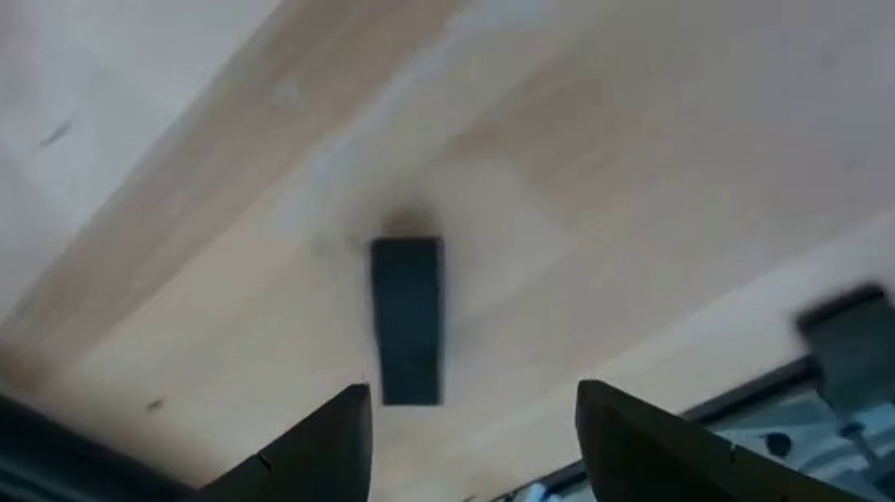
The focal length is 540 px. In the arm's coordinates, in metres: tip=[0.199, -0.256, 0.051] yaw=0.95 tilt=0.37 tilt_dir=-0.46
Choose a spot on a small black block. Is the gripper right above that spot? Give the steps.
Small black block: pixel (408, 319)
Where the gripper would land: (443, 225)
Gap right in the image ≈ -0.011 m
Gap up in the image ≈ -0.023 m
Image right, in the arm's axes = (cos(yaw), sin(yaw)) = (cos(0.95), sin(0.95)) = (0.582, 0.813)
Image up, in the arm's axes = (-sin(yaw), cos(yaw)) = (-0.813, 0.582)
Move = gap right × image right + gap up × image up = -0.011 × (0.582, 0.813) + (-0.023) × (-0.813, 0.582) = (0.012, -0.022) m
New position = tip + move = (0.199, -0.256) + (0.012, -0.022) = (0.211, -0.278) m
Distance to move = √(0.012² + (-0.022)²) = 0.025 m
Lined up (within 0.02 m)? 0.025 ≥ 0.02, so no
